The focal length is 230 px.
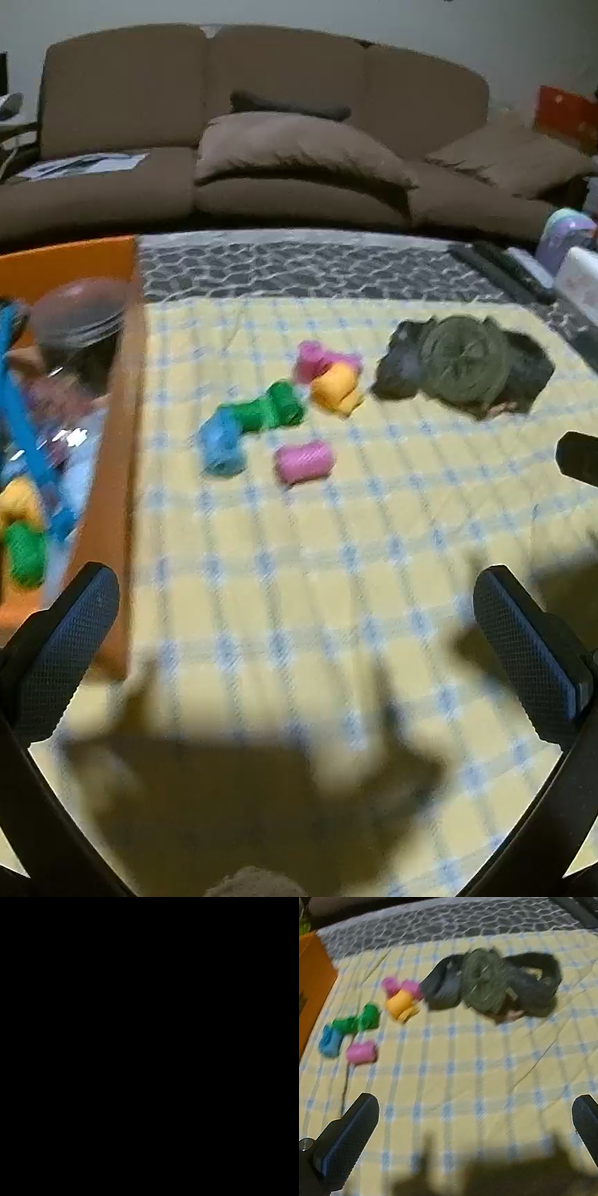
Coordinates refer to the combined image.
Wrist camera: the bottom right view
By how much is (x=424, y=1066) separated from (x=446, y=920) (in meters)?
0.320

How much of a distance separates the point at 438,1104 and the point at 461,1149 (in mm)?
48

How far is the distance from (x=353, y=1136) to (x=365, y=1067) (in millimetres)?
181

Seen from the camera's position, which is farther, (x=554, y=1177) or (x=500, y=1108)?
(x=500, y=1108)

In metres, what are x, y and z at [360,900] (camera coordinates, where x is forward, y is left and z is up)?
(0.841, 0.413, 0.633)

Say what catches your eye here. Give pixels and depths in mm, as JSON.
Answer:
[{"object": "blue roll", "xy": [330, 1043], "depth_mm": 257}, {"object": "yellow roll", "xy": [401, 1005], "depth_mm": 276}, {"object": "pink roll", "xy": [361, 1052], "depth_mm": 248}, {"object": "green roll", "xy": [366, 1016], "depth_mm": 276}]

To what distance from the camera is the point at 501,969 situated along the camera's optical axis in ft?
0.708

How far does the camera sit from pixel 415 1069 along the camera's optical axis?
0.798ft

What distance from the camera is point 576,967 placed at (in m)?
0.282

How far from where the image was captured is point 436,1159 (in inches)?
7.42

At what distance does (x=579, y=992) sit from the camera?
257 millimetres

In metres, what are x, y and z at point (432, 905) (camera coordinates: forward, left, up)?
(0.470, 0.046, 0.322)

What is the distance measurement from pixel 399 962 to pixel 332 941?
247mm

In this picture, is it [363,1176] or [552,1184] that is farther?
[363,1176]

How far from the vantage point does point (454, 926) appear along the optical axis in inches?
15.58

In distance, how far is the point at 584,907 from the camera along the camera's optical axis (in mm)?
374

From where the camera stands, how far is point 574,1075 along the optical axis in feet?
0.669
